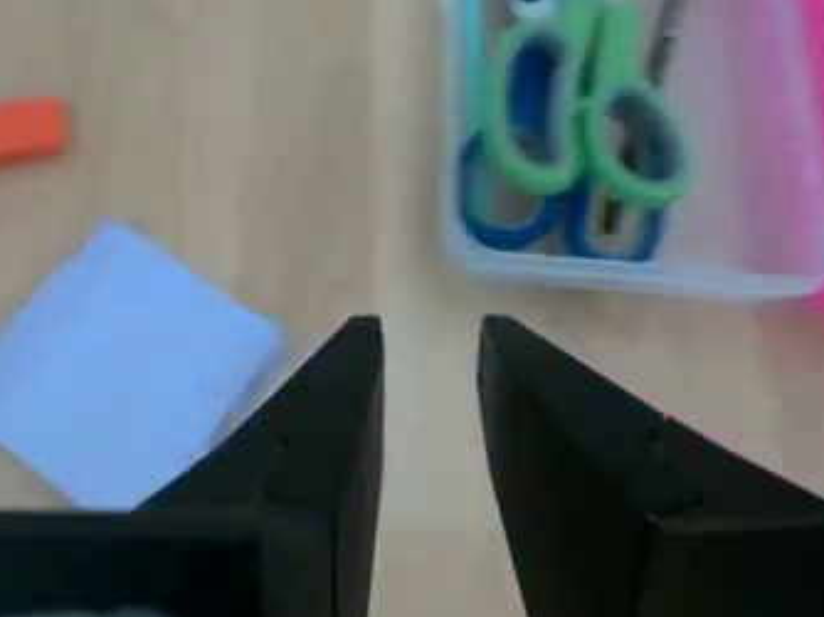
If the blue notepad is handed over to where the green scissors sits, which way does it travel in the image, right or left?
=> Right
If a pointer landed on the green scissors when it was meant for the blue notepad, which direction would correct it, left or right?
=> Left
